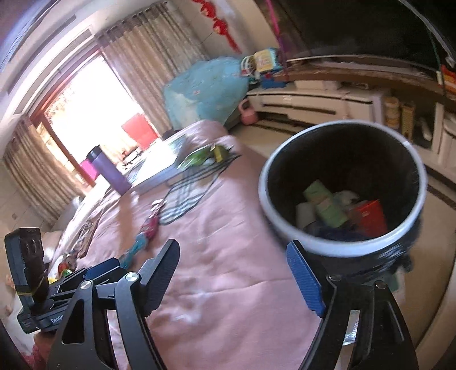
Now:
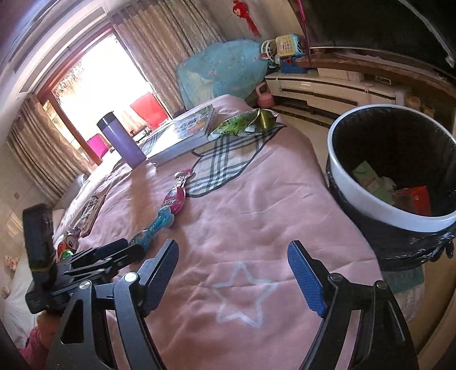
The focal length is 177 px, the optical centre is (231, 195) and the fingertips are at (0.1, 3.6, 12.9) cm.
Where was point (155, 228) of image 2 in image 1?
[134, 251]
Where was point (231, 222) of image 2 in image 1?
[186, 246]
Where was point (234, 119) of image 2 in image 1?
[197, 152]
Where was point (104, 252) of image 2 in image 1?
[94, 273]
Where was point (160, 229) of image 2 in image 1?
[137, 251]
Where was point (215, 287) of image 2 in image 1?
[171, 295]
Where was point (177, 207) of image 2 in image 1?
[150, 233]
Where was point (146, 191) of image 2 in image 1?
[130, 218]
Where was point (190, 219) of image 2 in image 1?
[159, 242]
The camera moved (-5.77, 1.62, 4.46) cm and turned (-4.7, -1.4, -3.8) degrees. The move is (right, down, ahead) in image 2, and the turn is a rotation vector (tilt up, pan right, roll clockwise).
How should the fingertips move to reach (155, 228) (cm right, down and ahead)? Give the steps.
Same point in image 1: (134, 251)
Lens distortion: too large to triangulate
Depth ≈ 21.1 cm
Right of the camera ≈ -9.8 cm
Down from the camera ≈ 4.2 cm
From the fingertips = (right, down, depth) - fingertips = (-9.8, 4.2, 21.1) - (0.1, 3.6, 12.9) = (-9.9, 0.6, 8.2) cm
Between the fingers? no
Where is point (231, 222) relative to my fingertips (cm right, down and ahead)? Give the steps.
Same point in image 1: (186, 246)
Lens distortion: too large to triangulate
Depth ≈ 17.9 cm
Right of the camera = (x - centre x) × depth / focal length = (231 - 231) × 17.9 / 177 = 0.0 cm
Down from the camera = (y - centre y) × depth / focal length = (222 - 195) × 17.9 / 177 = 2.7 cm
From the fingertips = (right, down, depth) - fingertips = (0.0, 2.7, 17.9) - (0.1, 3.6, 12.9) = (-0.1, -0.9, 5.0) cm
Between the fingers? no
